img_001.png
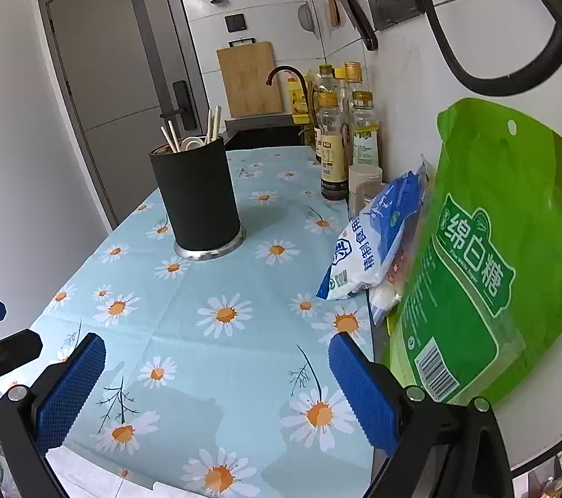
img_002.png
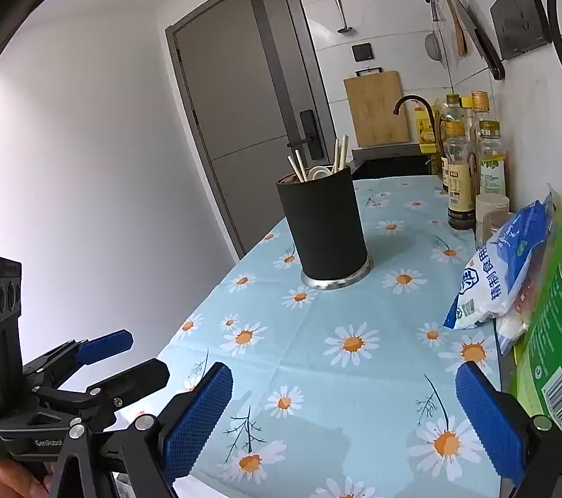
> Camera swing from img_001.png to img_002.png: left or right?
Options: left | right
left
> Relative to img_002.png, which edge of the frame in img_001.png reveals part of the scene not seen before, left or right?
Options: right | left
right
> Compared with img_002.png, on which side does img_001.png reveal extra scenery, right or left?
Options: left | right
right
